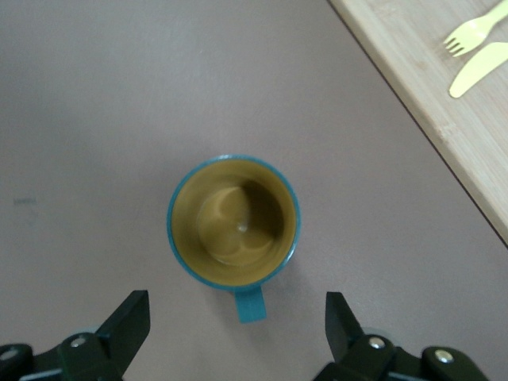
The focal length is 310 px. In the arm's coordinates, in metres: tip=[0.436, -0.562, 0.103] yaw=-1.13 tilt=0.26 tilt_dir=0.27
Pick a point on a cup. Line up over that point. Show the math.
Cup: at (233, 210)
Where the gripper would land: (239, 288)
Gap right in the image ≈ -0.006 m
Gap up in the image ≈ 0.066 m
Image right, in the arm's axes = (cos(yaw), sin(yaw)) = (cos(-1.13), sin(-1.13)) = (0.427, -0.904)
Image up, in the arm's axes = (-sin(yaw), cos(yaw)) = (0.904, 0.427)
Move = gap right × image right + gap up × image up = -0.006 × (0.427, -0.904) + 0.066 × (0.904, 0.427) = (0.057, 0.034) m
Target = tip + move = (0.436, -0.562) + (0.057, 0.034) = (0.493, -0.528) m
Length of the move = √(0.057² + 0.034²) = 0.066 m
Lined up before the move (within 0.02 m)? 0.066 ≥ 0.02, so no
